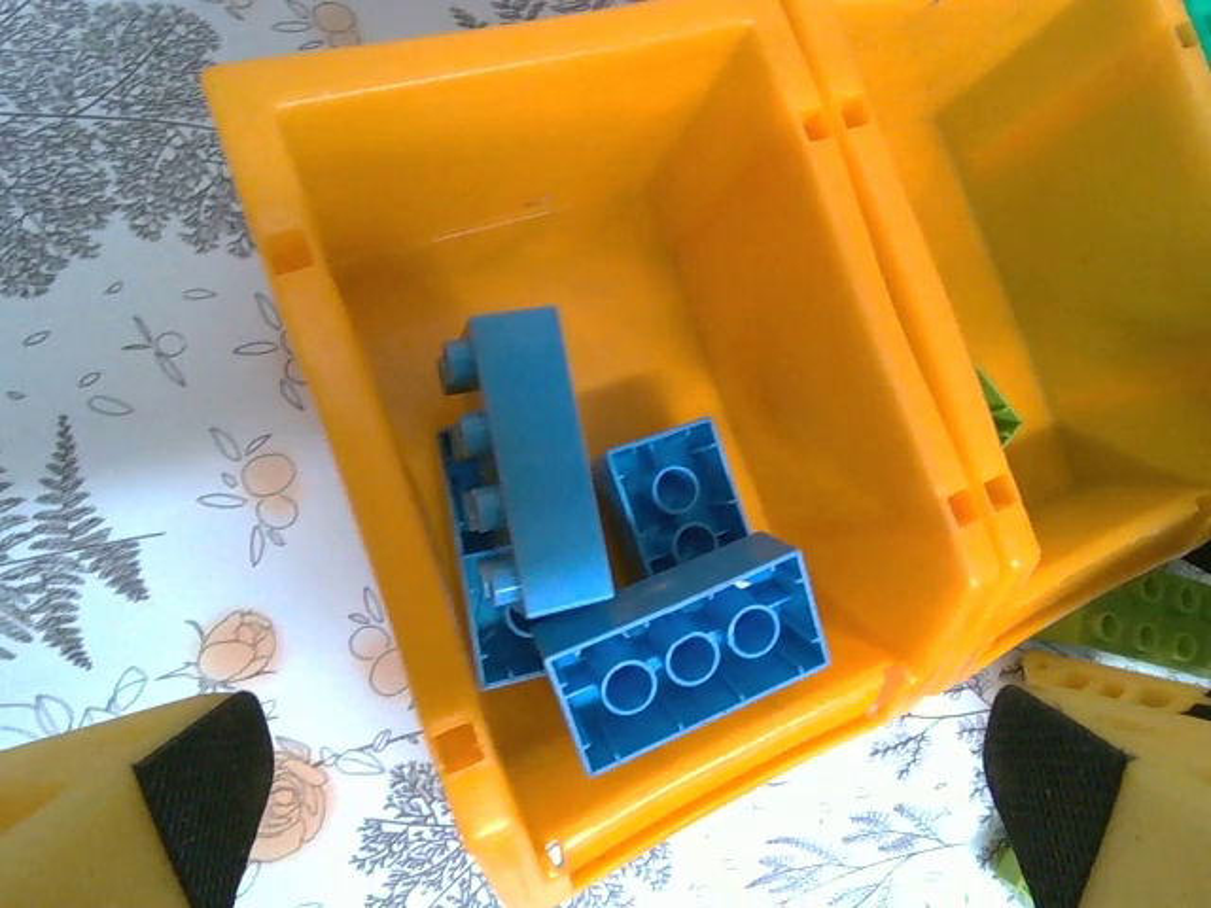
With the green lego @ (1155, 619) as the reference, the blue lego @ (716, 632) lies to the left in the picture.
If the blue brick @ (670, 483) were picked up and set down at the green lego @ (1155, 619), it would have traveled across the image to the right.
In this shot, the vertical image direction of the blue brick @ (670, 483) with respect to the blue lego @ (716, 632) is up.
